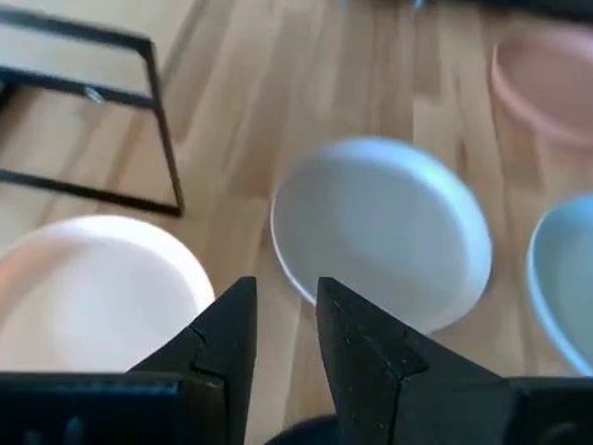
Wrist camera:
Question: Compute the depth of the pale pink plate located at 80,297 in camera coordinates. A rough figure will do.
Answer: 311 millimetres

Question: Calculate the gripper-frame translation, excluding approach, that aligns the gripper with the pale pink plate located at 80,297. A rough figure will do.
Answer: 147 millimetres left / 103 millimetres down

